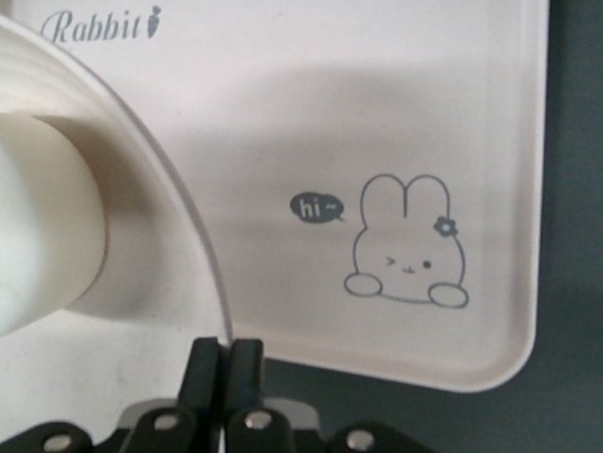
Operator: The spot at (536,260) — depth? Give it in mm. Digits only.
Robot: 276
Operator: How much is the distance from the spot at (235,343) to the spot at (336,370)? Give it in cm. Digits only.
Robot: 17.6
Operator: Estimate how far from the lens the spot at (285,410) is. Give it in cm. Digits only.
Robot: 13.9
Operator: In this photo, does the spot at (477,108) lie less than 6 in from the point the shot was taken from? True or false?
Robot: False.
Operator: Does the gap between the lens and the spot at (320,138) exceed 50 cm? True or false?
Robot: False.
